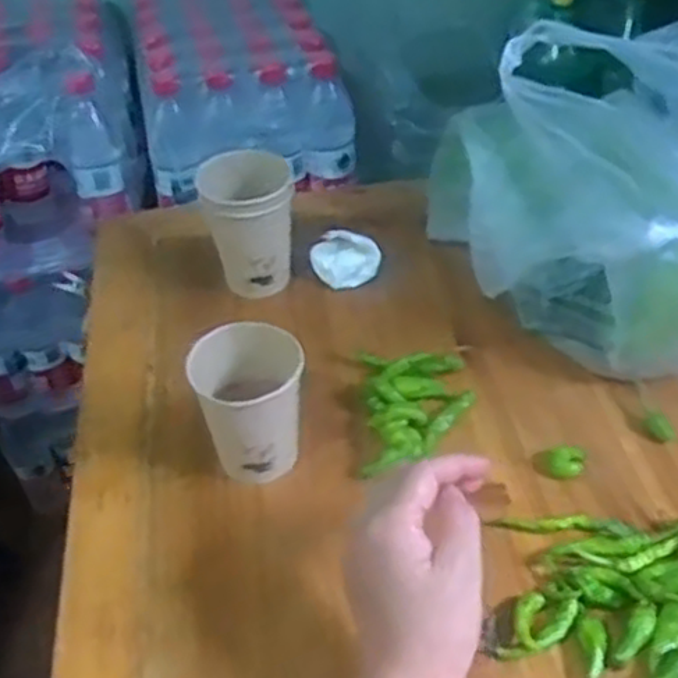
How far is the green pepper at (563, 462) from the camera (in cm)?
58.3
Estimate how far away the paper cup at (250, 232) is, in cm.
71.3
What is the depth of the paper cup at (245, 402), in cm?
57.9
